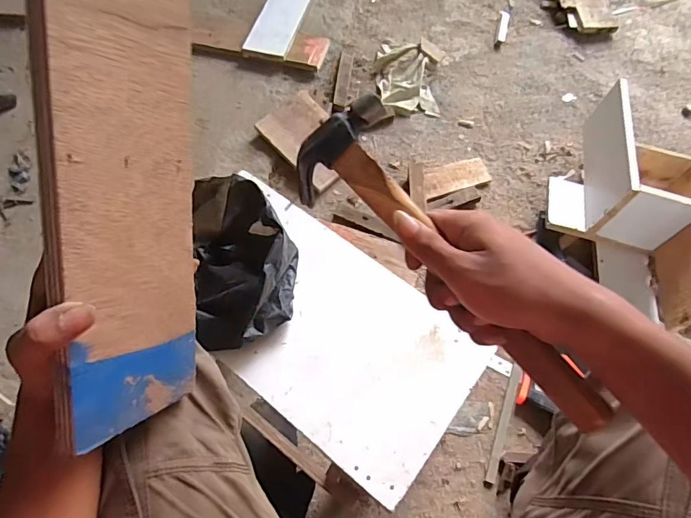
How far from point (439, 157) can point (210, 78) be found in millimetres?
550

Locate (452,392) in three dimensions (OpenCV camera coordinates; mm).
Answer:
(125, 156, 542)

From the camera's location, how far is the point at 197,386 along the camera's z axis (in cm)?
40.0

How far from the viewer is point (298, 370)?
546mm

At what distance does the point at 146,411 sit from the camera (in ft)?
1.103

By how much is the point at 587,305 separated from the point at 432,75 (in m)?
0.996

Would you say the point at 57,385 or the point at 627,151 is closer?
the point at 57,385

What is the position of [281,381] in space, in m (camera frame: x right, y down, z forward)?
(-0.074, 0.142, 0.539)

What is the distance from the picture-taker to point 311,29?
45.32 inches

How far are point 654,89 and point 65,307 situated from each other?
1336 mm

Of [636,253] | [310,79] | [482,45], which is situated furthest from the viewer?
[482,45]

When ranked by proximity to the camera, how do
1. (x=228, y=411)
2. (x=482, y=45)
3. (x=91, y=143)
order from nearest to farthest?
1. (x=91, y=143)
2. (x=228, y=411)
3. (x=482, y=45)

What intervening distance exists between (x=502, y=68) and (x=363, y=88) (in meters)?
0.361

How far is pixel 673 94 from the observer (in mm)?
1122

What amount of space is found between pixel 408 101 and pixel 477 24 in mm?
354

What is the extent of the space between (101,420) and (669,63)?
4.690 feet

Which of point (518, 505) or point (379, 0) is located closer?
point (518, 505)

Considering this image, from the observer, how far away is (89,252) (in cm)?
28.3

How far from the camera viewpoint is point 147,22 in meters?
0.302

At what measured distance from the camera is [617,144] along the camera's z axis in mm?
849

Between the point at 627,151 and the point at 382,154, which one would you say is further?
the point at 382,154

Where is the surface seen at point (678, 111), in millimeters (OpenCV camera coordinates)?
(784, -347, 1095)

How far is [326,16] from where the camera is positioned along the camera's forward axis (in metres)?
1.187
